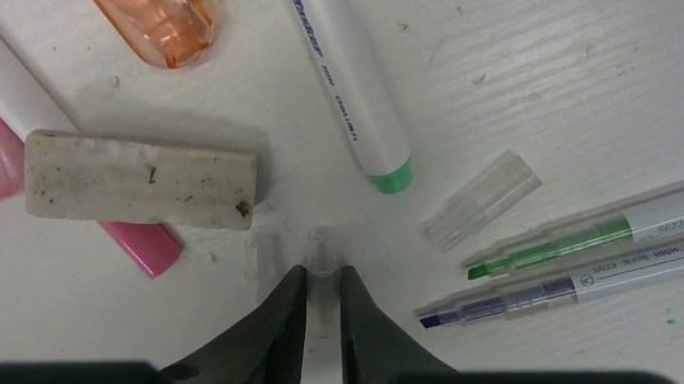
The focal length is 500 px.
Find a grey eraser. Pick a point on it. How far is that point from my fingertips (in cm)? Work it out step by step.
Where the fingertips would meet: pixel (317, 300), depth ≈ 14.8 cm
Grey eraser: pixel (80, 177), depth ≈ 11.8 cm
Ahead = object depth − fingertip depth = 11.8 − 14.8 = -3.0 cm
Right of the fingertips ≈ -5.5 cm
Down from the fingertips ≈ -3.4 cm
Distance = √(ahead² + right² + down²) = √((-3.0)² + (-5.5)² + (-3.4)²) = 7.1 cm
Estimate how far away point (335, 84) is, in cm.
12.1
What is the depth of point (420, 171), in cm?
13.7
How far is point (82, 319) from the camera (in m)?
0.159
